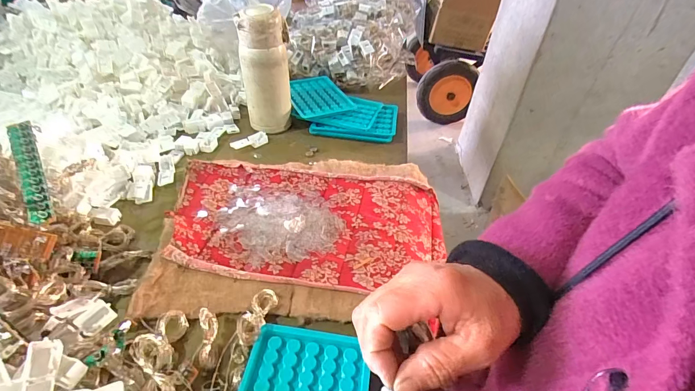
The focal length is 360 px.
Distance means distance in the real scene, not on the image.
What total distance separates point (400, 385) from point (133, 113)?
54.1 cm

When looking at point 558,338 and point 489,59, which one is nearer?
point 558,338

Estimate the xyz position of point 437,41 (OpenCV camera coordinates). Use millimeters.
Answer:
(419, -723, 1675)

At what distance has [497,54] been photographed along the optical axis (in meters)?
1.27

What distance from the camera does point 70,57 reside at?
56.2cm

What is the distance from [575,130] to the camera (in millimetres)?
1198

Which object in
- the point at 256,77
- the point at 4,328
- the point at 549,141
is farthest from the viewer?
the point at 549,141

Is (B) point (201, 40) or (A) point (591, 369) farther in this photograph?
(B) point (201, 40)

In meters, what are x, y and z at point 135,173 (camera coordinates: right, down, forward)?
(-0.271, -0.028, 0.458)

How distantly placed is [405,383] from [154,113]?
0.54 metres

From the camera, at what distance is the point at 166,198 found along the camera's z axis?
0.45 m

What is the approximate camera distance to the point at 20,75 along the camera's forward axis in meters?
0.57

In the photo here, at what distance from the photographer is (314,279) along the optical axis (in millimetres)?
359

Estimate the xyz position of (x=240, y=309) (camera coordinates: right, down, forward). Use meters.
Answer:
(-0.101, 0.108, 0.339)

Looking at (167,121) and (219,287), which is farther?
(167,121)

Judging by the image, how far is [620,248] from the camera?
0.697ft

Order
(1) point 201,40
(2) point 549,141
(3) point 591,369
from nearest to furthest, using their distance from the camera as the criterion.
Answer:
(3) point 591,369, (1) point 201,40, (2) point 549,141

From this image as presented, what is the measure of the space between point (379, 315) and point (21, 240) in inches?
12.22

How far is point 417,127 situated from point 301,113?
54.40 inches

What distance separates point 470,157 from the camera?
1.53 m

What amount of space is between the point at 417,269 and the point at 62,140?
47.7 cm

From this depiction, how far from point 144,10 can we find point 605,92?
1252mm

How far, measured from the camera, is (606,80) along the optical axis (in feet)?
3.56
